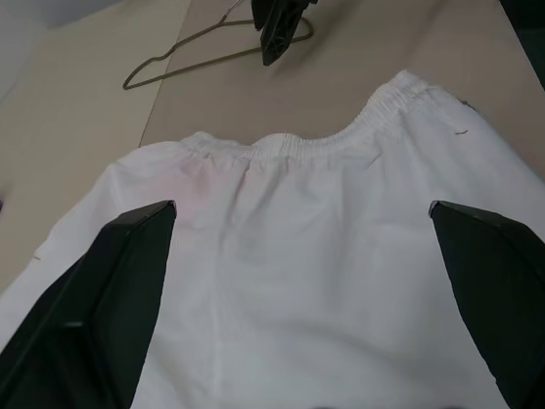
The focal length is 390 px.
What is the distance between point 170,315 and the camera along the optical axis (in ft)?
0.93

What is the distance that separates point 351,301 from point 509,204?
0.363 feet

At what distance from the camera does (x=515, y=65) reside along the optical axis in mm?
301

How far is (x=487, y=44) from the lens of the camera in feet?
1.06

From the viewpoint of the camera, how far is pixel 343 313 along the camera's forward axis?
24.2 cm

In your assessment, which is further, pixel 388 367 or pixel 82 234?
pixel 82 234

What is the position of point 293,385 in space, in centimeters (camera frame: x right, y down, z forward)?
(1.2, 10.7, 22.9)

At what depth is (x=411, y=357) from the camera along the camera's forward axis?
8.45 inches

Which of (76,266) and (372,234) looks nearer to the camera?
(76,266)

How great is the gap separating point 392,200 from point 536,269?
0.20 metres

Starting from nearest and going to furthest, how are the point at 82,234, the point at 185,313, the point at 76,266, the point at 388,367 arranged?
the point at 76,266 → the point at 388,367 → the point at 185,313 → the point at 82,234

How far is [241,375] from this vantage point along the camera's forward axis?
0.24m

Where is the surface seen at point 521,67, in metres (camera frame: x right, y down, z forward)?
(0.194, -0.108, 0.298)

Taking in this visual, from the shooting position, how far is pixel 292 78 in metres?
0.40

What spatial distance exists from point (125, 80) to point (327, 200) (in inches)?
15.88

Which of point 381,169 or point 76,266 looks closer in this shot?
point 76,266

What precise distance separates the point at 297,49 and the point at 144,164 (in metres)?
0.21

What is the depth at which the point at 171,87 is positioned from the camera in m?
0.49

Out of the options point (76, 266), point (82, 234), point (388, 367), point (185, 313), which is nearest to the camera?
point (76, 266)

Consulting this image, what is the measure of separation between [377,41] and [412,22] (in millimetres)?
39

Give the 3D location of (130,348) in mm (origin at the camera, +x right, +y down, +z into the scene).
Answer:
(-27, 27, 73)

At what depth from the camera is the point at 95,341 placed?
0.201 feet

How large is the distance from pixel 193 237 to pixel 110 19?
626mm
